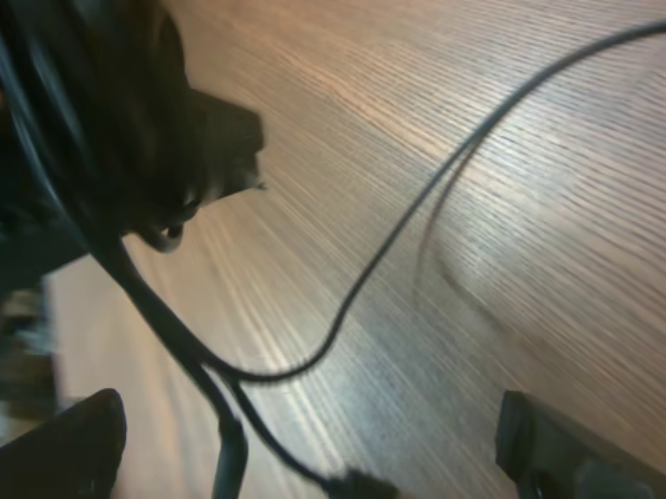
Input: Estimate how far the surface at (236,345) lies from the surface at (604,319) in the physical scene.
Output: around 8.3 in
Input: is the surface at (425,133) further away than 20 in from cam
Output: nope
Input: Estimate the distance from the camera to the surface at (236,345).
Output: around 11.6 in
